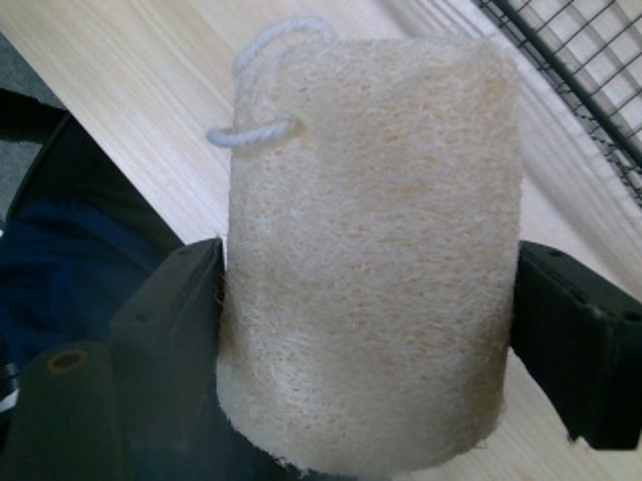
depth of the spot at pixel (x=203, y=191)
Report lengths in cm. Leave out the unit.

27.2

Let me know the depth of the spot at pixel (x=416, y=337). Report lengths in cm. Leave out the unit.

7.3

Check if the spot at pixel (x=301, y=133) is closer to camera than the spot at pixel (x=1, y=73). Reply YES or NO.

YES

What's the z-distance of the spot at pixel (x=334, y=57) from the camera? Report lengths in cm. Leave out the unit.

6.7

